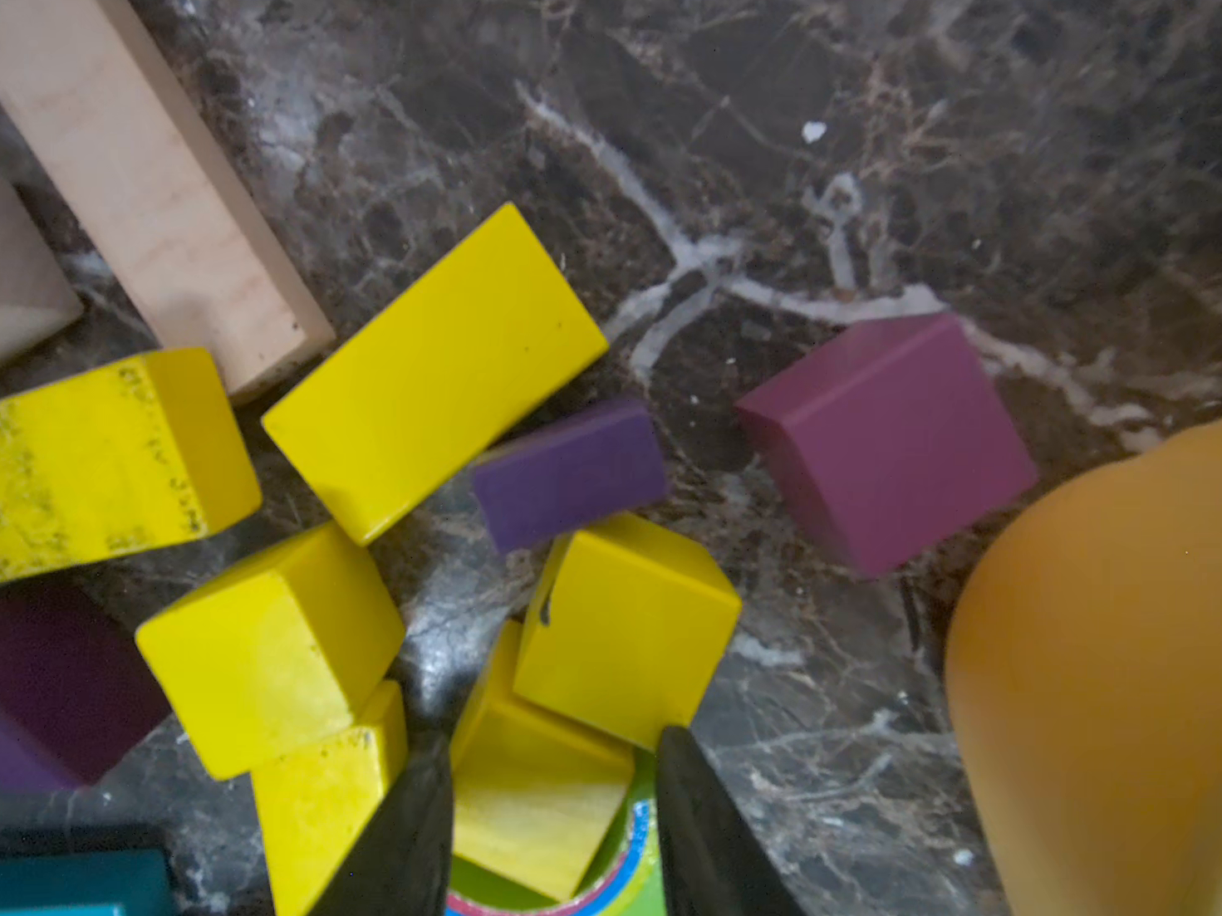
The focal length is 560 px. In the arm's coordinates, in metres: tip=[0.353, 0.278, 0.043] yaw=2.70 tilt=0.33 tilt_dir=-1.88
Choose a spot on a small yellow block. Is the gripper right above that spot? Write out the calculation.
Small yellow block: pixel (537, 818)
Where the gripper would land: (556, 755)
Gap right in the picture ≈ -0.003 m
Gap up in the picture ≈ -0.012 m
Picture right, in the arm's axes = (cos(yaw), sin(yaw)) = (cos(2.70), sin(2.70)) = (-0.904, 0.427)
Picture up, in the arm's axes = (-sin(yaw), cos(yaw)) = (-0.427, -0.904)
Move = gap right * picture right + gap up * picture up = -0.003 * (-0.904, 0.427) + (-0.012) * (-0.427, -0.904) = (0.008, 0.010) m
Goal = tip + move = (0.353, 0.278) + (0.008, 0.010) = (0.361, 0.288) m
Length of the move = sqrt(0.008^2 + 0.010^2) = 0.013 m
Lined up (within 0.02 m)? 0.013 < 0.02, so yes
